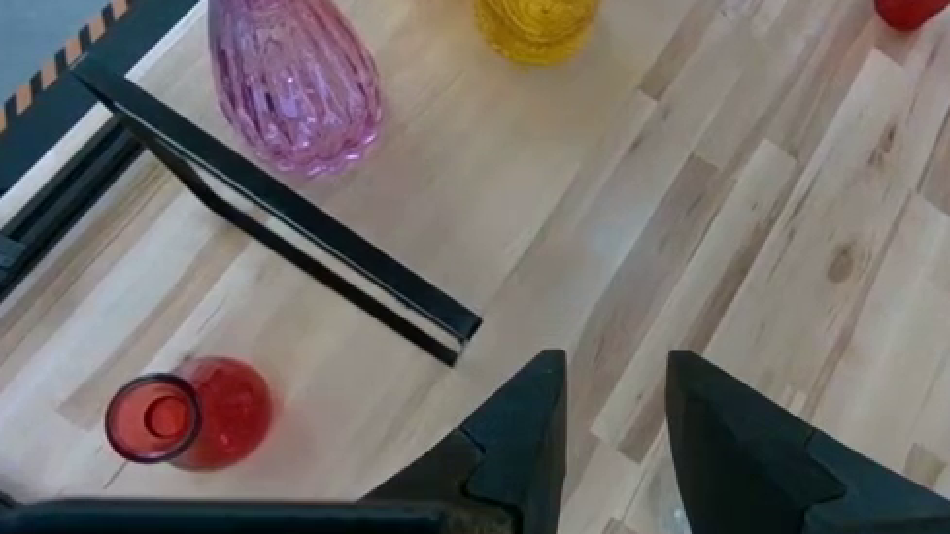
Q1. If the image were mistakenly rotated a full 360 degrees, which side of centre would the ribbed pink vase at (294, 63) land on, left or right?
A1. left

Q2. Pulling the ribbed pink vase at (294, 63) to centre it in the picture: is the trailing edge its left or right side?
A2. left

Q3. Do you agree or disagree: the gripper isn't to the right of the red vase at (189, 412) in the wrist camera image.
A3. disagree

